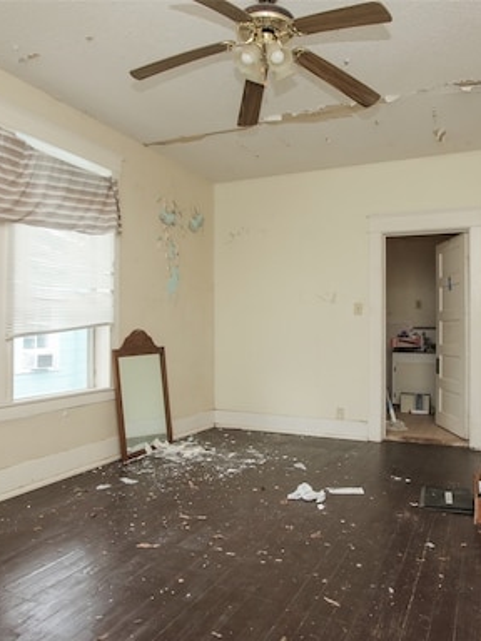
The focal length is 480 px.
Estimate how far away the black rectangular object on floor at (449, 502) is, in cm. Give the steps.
Endpoints: (419, 496), (473, 503)
Physical size ≈ 33.6 cm
Apparent size = √((473 - 419)² + (503 - 496)²) = 54 px
Depth = focal length · physical size / apparent size = 480 · 33.6 / 54 = 298.7 cm
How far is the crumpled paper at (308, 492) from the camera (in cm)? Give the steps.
Endpoints: (288, 493), (326, 498)
Physical size ≈ 24.3 cm
Apparent size = √((326 - 288)² + (498 - 493)²) = 38 px
Depth = focal length · physical size / apparent size = 480 · 24.3 / 38 = 306.9 cm
